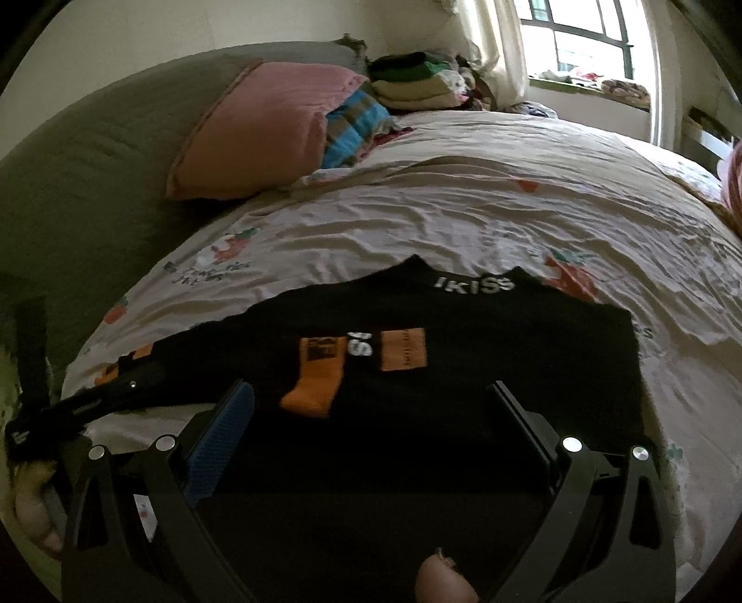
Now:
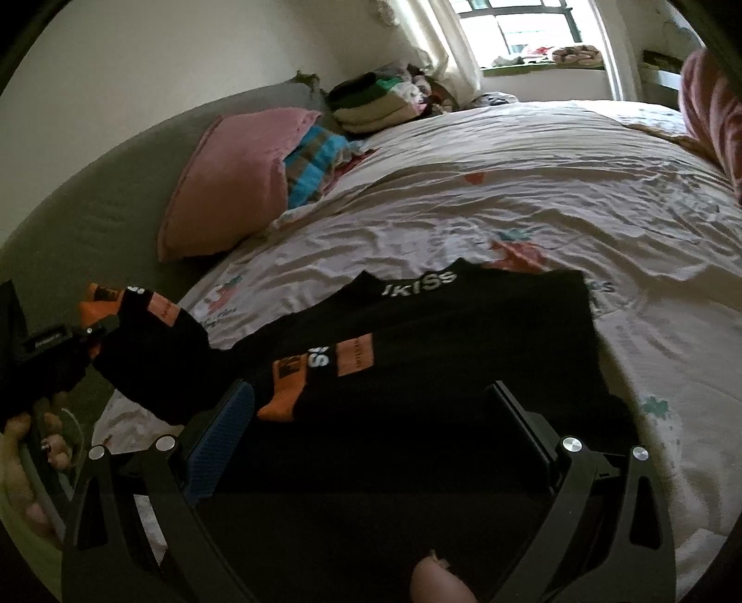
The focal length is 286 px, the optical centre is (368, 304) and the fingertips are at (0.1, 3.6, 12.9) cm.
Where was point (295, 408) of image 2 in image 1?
[333, 403]
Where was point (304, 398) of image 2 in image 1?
[343, 394]
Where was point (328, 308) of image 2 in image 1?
[367, 287]
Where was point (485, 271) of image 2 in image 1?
[543, 287]
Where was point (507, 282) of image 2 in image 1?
[563, 304]
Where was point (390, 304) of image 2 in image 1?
[441, 299]
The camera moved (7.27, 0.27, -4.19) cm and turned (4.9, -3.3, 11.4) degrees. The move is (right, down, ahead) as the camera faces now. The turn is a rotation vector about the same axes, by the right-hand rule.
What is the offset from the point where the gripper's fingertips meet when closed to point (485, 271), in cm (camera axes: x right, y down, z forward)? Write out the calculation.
In image 1: (543, 287)
Lens distortion: too large to triangulate
Depth ≈ 31.7 cm
Right of the camera ≈ 13.9 cm
Down from the camera ≈ -3.9 cm
Offset = (right, down, depth) - fingertips = (13.9, -3.9, 31.7) - (0.1, 3.6, 12.9) = (13.8, -7.5, 18.8) cm
Would closing now pinch that exact spot? no
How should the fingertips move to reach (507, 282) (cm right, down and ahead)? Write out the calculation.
In image 1: (563, 304)
Lens distortion: too large to triangulate
Depth ≈ 29.0 cm
Right of the camera ≈ 15.4 cm
Down from the camera ≈ -2.5 cm
Offset = (right, down, depth) - fingertips = (15.4, -2.5, 29.0) - (0.1, 3.6, 12.9) = (15.3, -6.1, 16.1) cm
Would closing now pinch that exact spot? no
